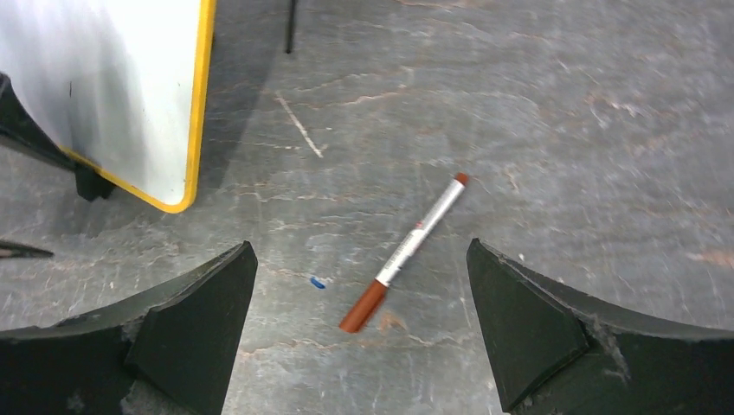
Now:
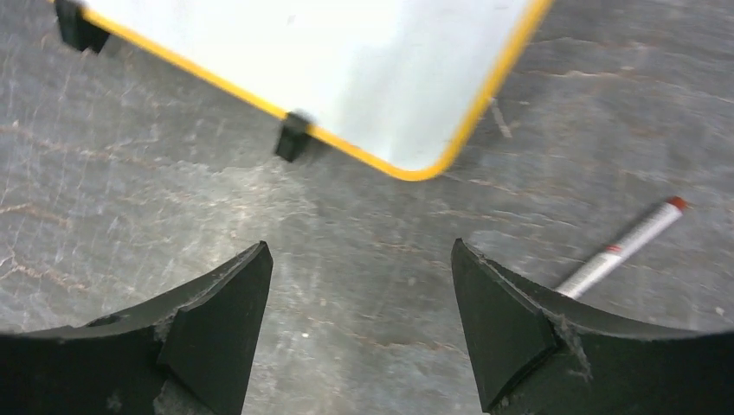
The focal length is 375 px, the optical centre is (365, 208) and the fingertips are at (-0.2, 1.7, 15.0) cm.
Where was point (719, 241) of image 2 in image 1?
[506, 200]
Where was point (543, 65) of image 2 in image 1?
[338, 97]
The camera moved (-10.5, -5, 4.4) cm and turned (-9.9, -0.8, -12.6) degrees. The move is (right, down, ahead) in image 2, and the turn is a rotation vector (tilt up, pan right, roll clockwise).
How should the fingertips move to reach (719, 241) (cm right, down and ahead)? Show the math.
In image 1: (506, 200)
Lens distortion: small
Without the rotation = (506, 200) rotated by (9.9, 0.8, 12.6) degrees = (519, 167)
Disparity in x = 519 - 719 = -200 px
Pixels from centre = 519 - 365 = 154 px
Depth = (focal length * move right - pixels from centre * move ahead) / disparity = (375 * (-10.5) - 154 * 4.4) / (-200) = (-3937.5 - 677.6) / (-200) = -4615.1 / (-200) = 23.1 cm
Right of the camera: about 22.1 cm
Down from the camera: about 2.0 cm
From the fingertips = (right, down, depth) - fingertips = (22.1, 2.0, 23.1) - (-0.2, 1.7, 15.0) = (22.3, 0.3, 8.1) cm
If I closed now, would that point be between the fingertips? no
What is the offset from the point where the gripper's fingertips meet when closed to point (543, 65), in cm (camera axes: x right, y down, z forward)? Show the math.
In image 1: (338, 97)
Lens distortion: small
Without the rotation = (338, 97) rotated by (9.9, 0.8, 12.6) degrees = (376, 20)
Disparity in x = 376 - 543 = -167 px
Pixels from centre = 376 - 365 = 11 px
Depth = (focal length * move right - pixels from centre * move ahead) / disparity = (375 * (-10.5) - 11 * 4.4) / (-167) = (-3937.5 - 48.4) / (-167) = -3985.9 / (-167) = 23.9 cm
Right of the camera = (x - centre x) * depth / focal length = (543 - 365) * 23.9 / 375 = 11.3 cm
Down from the camera = (y - centre y) * depth / focal length = (65 - 208) * 23.9 / 375 = -9.1 cm
From the fingertips = (right, down, depth) - fingertips = (11.3, -9.1, 23.9) - (-0.2, 1.7, 15.0) = (11.5, -10.8, 8.9) cm
If I closed now, would that point be between the fingertips? no
